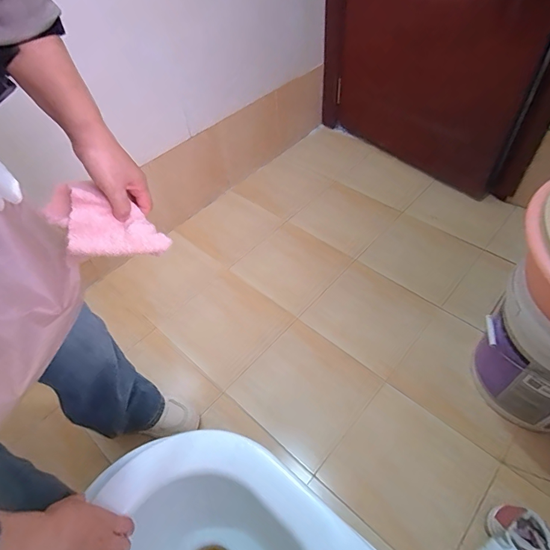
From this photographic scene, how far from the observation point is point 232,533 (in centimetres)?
61.1

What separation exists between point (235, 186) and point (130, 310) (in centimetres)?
65.3

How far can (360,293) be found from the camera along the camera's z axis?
3.982 ft

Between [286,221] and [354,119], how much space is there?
2.233 ft

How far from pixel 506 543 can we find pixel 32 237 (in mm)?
962

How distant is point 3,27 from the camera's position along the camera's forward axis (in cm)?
33.6

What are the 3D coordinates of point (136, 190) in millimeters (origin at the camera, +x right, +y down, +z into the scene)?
(-172, -105, 476)

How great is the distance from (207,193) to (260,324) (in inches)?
23.11

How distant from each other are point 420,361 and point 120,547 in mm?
836

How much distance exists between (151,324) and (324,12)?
51.08 inches

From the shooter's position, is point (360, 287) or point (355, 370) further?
point (360, 287)

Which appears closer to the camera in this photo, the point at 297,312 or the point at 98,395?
the point at 98,395

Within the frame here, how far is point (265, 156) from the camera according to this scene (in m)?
1.588

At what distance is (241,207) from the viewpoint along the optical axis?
1.453 meters

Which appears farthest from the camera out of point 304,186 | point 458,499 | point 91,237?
point 304,186

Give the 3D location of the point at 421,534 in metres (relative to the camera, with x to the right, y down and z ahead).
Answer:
(0.304, 0.537, 0.792)

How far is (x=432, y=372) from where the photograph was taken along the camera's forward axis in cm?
102.8

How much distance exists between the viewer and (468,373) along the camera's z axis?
101.7 cm

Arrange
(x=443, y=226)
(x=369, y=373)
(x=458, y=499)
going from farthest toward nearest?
(x=443, y=226), (x=369, y=373), (x=458, y=499)

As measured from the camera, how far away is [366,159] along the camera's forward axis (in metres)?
1.662

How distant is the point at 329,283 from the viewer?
125.1 cm

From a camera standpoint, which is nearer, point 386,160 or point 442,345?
point 442,345

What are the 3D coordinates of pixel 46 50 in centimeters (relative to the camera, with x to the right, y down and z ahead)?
(-21.9, -21.5, 36.6)
